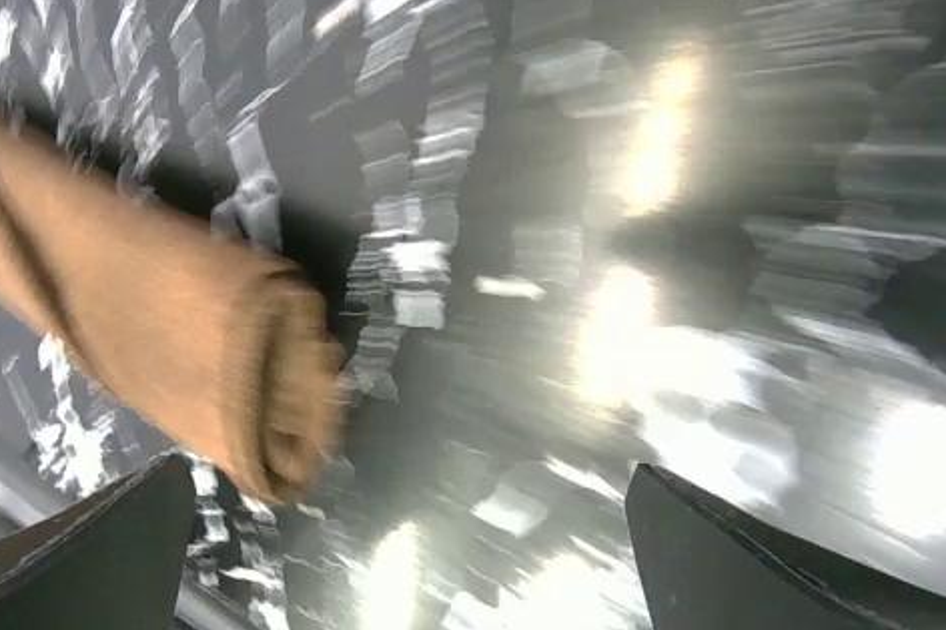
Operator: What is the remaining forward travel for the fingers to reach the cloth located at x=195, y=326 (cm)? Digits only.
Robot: 9.5
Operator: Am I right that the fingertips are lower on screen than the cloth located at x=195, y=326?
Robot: yes
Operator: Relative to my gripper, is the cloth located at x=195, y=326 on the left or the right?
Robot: left
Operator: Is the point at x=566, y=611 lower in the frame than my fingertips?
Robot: yes
